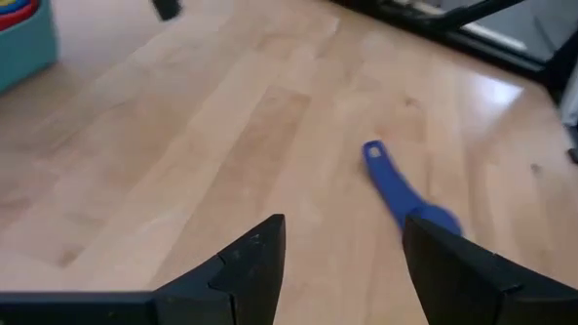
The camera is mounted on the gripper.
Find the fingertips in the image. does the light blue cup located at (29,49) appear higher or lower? higher
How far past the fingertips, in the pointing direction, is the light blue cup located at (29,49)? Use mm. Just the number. 173
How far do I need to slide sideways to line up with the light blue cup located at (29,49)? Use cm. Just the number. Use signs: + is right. -23.8
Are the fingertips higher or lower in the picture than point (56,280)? higher
